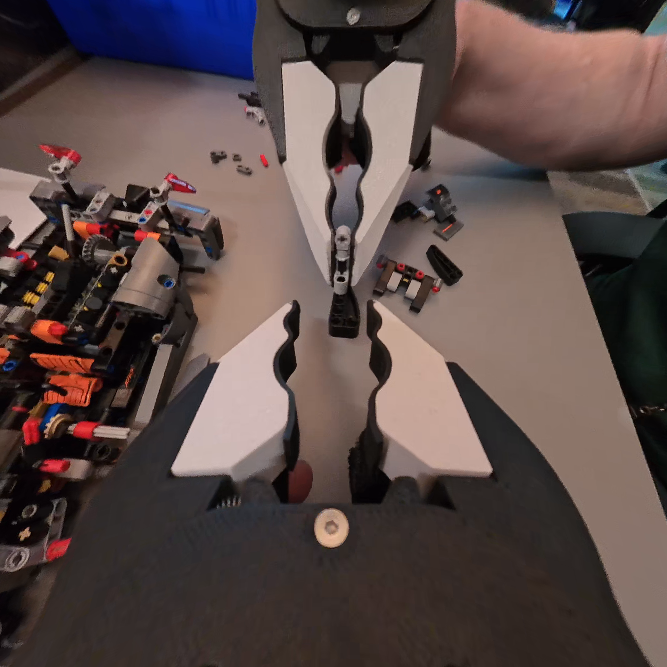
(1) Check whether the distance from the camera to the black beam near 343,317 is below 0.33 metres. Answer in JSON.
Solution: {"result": true}
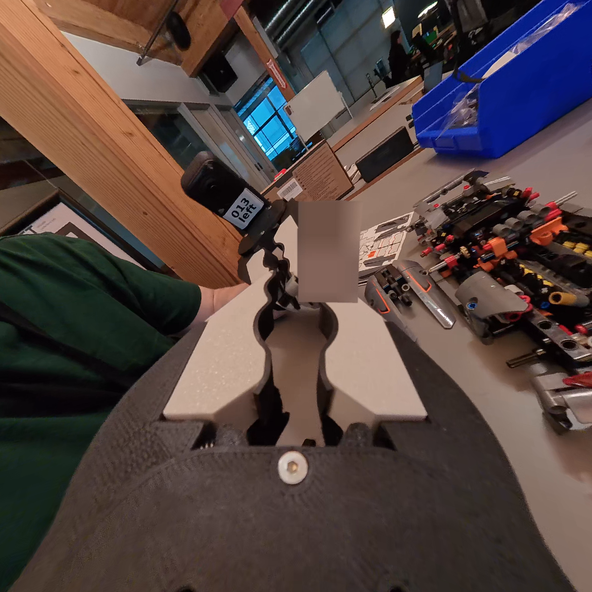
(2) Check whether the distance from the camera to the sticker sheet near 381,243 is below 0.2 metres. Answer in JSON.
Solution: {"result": false}
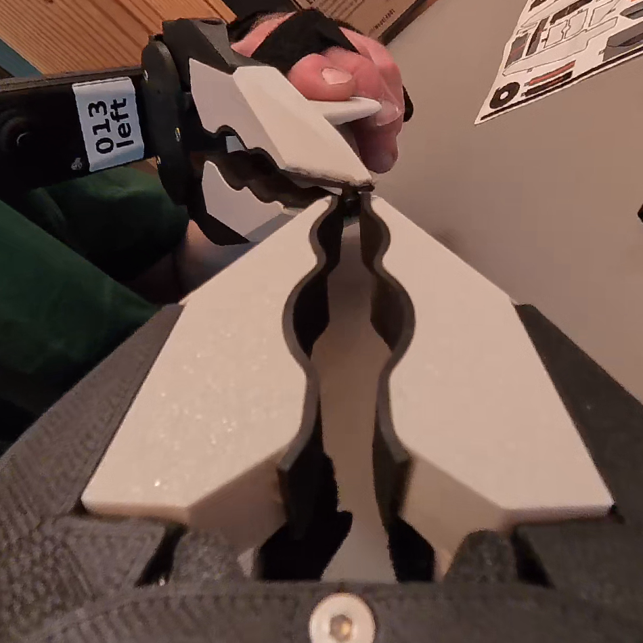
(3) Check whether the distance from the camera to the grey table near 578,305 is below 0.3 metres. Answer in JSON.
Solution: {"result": true}
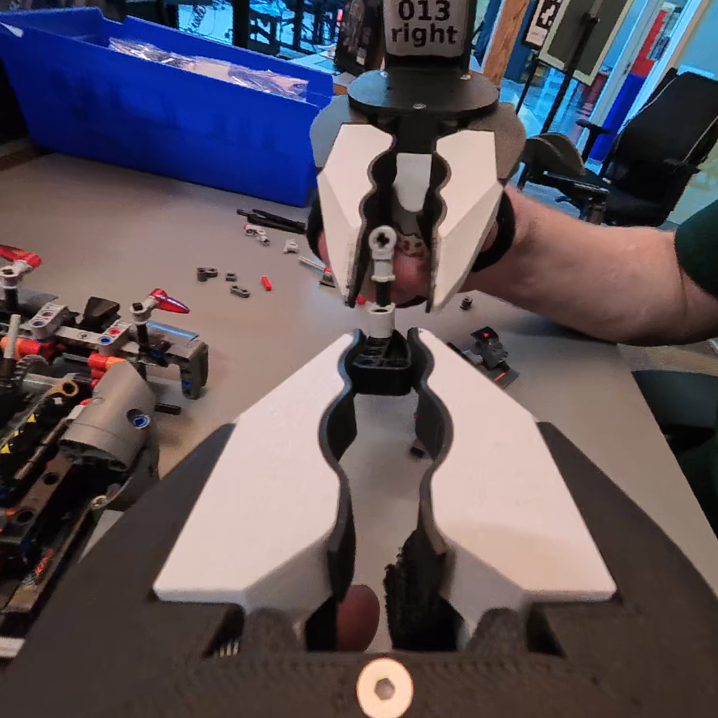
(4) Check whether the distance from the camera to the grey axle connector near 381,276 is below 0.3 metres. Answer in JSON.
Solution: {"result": true}
